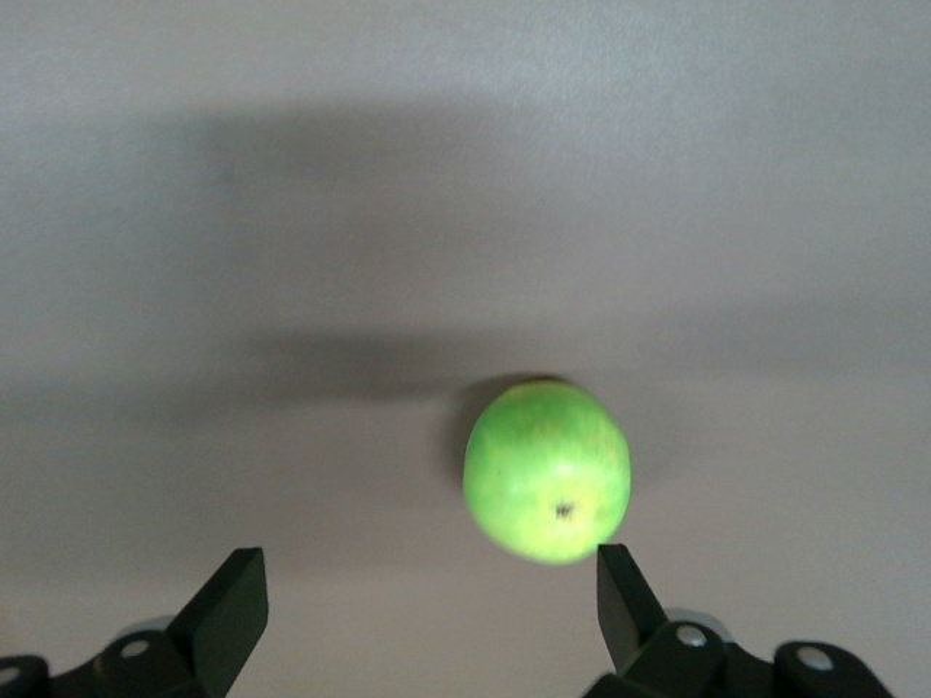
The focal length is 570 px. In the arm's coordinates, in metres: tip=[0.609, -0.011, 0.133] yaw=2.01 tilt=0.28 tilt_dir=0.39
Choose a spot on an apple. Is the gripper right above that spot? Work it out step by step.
Apple: at (547, 458)
Where the gripper would land: (448, 369)
Error right in the image ≈ 0.044 m
Error up in the image ≈ -0.016 m
Image right, in the arm's axes = (cos(yaw), sin(yaw)) = (cos(2.01), sin(2.01)) = (-0.425, 0.905)
Image up, in the arm's axes = (-sin(yaw), cos(yaw)) = (-0.905, -0.425)
Move = error right × image right + error up × image up = 0.044 × (-0.425, 0.905) + (-0.016) × (-0.905, -0.425) = (-0.004, 0.047) m
New position = tip + move = (0.609, -0.011) + (-0.004, 0.047) = (0.605, 0.036) m
Length of the move = √((-0.004)² + 0.047²) = 0.047 m
Lined up (within 0.02 m)? 0.047 ≥ 0.02, so no
